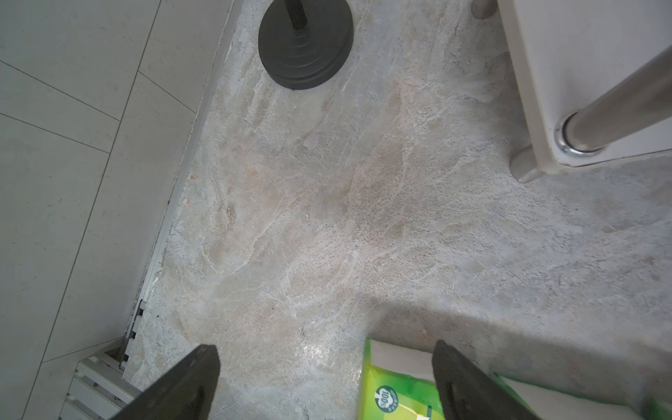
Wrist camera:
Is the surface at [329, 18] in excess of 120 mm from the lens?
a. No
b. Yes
b.
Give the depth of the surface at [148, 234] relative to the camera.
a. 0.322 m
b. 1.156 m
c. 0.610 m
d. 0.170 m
a.
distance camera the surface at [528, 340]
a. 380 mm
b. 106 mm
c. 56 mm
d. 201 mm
d.
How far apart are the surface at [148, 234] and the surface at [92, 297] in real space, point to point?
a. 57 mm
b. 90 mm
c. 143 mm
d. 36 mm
b.
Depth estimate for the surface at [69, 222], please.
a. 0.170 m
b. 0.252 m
b.
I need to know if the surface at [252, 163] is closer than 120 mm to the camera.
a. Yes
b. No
b.
